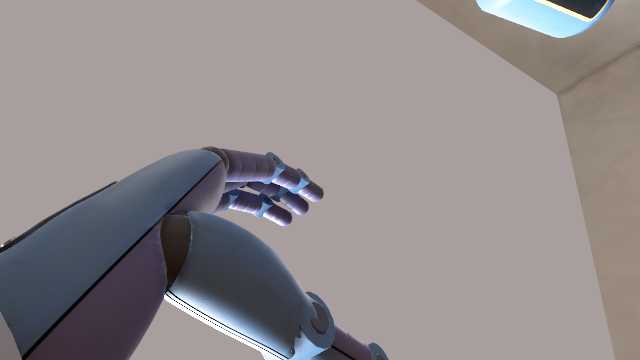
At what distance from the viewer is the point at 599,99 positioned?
3163 millimetres

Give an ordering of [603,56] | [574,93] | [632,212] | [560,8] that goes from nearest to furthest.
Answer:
[560,8] → [632,212] → [603,56] → [574,93]

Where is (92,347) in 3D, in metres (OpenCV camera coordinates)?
(-0.045, 0.033, 0.054)

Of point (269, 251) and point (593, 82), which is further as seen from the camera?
point (593, 82)

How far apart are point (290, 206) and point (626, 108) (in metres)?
4.216

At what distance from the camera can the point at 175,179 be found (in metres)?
0.093

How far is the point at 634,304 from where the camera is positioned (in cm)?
216.6

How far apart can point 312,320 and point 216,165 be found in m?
0.071

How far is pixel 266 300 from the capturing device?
8.6cm

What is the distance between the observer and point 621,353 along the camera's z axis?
2.111 m

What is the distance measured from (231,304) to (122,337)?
27 mm

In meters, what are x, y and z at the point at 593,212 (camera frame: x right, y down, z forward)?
(2.685, 0.319, 2.708)

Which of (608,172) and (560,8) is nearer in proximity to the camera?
(560,8)

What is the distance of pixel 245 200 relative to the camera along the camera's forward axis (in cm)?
20.2

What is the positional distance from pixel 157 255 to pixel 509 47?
4455mm

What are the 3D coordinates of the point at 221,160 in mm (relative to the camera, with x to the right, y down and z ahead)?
(-45, -9, 125)

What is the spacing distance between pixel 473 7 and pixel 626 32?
62.79 inches

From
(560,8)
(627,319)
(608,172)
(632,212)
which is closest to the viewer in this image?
(560,8)

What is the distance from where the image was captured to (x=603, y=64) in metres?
3.282

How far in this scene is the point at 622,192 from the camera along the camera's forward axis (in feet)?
8.417

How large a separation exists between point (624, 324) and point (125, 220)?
11.182 ft

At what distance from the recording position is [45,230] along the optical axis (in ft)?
0.209

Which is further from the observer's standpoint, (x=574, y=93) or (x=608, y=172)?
(x=574, y=93)
